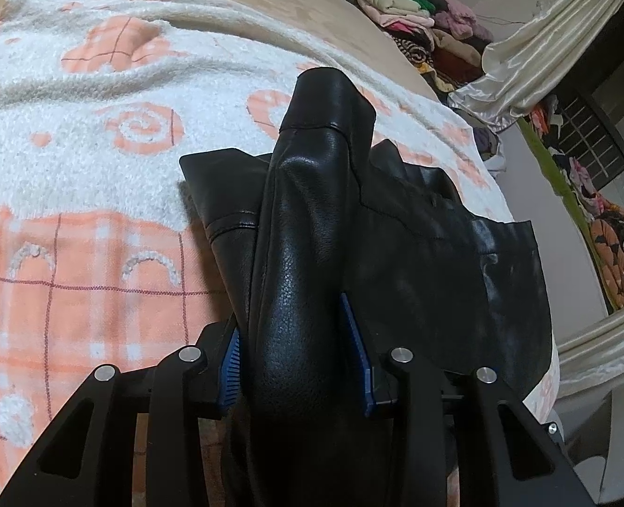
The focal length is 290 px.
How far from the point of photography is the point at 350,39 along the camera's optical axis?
0.597 meters

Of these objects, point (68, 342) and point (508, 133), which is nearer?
point (68, 342)

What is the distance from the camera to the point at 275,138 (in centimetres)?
23.6

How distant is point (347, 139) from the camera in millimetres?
119

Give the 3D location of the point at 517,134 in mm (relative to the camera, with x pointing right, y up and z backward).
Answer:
(1382, 747, -1432)

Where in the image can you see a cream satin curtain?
(552, 40)

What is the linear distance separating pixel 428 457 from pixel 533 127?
83.65 inches

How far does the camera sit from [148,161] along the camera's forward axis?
153 millimetres

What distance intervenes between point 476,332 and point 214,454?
219mm

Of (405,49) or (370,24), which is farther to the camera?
(405,49)

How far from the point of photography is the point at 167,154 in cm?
16.4

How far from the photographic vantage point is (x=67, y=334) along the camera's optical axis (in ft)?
0.299

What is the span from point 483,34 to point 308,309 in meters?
2.068

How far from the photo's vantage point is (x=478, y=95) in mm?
1399

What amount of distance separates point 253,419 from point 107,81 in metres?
0.234

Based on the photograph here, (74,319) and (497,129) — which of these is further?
(497,129)

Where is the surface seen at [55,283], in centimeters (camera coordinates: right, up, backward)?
(-12.0, -1.8, -9.6)

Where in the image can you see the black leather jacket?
(412, 261)

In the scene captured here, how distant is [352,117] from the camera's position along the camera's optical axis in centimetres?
12.4
